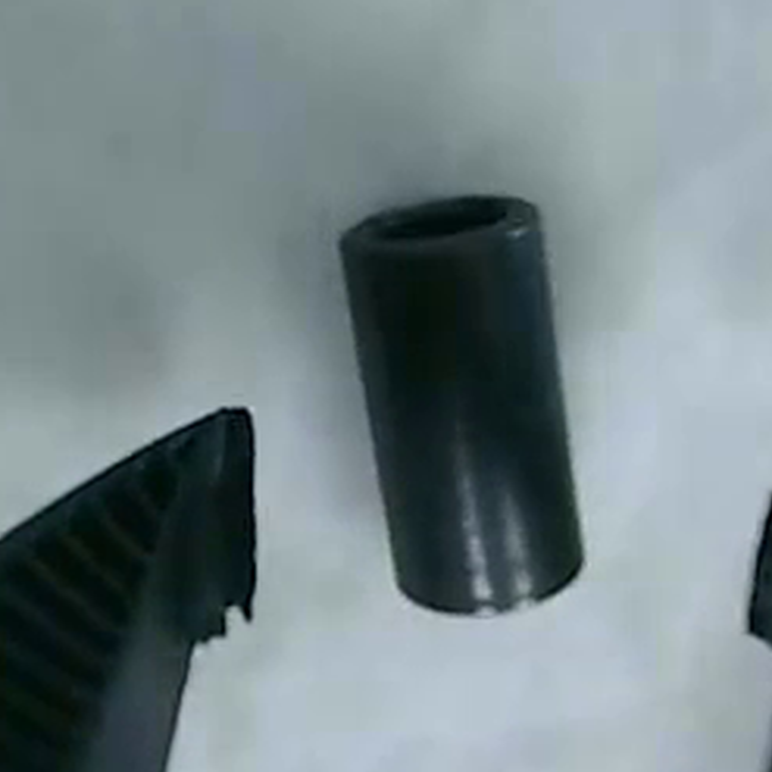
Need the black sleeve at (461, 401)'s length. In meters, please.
0.038
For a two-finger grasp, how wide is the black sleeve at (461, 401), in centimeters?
1.8
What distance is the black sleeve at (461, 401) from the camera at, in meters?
0.123
